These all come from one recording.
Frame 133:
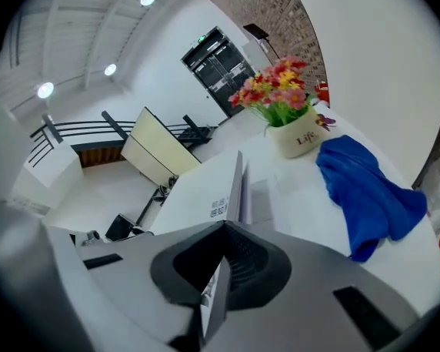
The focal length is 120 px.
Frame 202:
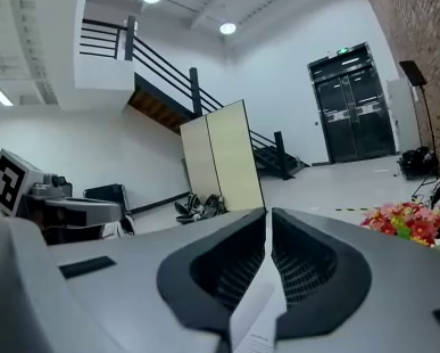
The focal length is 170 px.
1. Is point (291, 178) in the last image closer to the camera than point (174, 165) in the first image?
no
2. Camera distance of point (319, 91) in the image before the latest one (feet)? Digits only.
3.0
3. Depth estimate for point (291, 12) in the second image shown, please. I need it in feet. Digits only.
11.9
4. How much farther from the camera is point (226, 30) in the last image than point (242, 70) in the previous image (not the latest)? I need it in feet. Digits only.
2.9
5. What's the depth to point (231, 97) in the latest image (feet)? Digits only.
19.5
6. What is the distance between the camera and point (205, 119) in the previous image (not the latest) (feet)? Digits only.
16.3
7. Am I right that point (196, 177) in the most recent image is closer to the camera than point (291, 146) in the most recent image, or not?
yes
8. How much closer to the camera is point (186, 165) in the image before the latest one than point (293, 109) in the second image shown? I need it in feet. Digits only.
7.2
